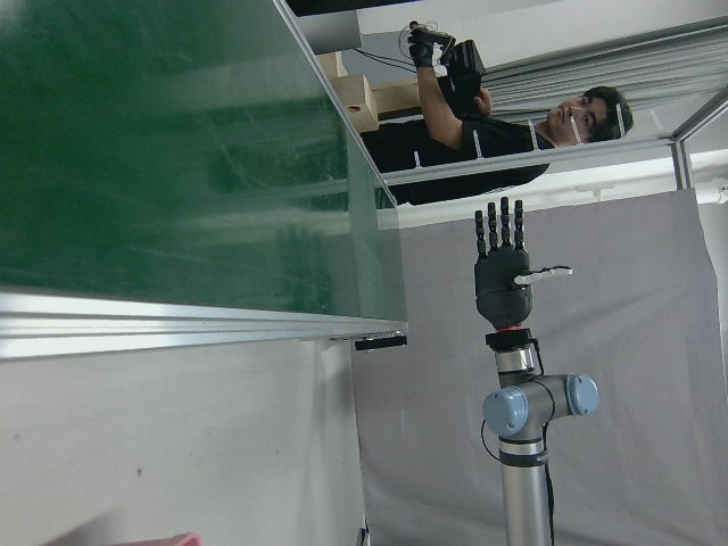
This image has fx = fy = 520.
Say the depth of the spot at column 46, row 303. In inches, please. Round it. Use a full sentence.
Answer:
In this image, the depth of the spot at column 46, row 303 is roughly 6 in.
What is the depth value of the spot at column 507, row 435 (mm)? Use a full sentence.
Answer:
Measured from the camera, the spot at column 507, row 435 is 894 mm away.
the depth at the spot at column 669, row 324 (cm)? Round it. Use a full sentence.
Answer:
The spot at column 669, row 324 has a depth from the camera of 131 cm.
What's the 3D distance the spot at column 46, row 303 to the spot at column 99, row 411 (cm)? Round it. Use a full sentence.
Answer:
The straight-line distance between the spot at column 46, row 303 and the spot at column 99, row 411 is 36 cm.
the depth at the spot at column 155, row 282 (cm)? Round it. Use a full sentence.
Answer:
The distance from the camera to the spot at column 155, row 282 is 21 cm.
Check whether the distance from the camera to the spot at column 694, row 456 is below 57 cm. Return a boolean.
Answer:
false
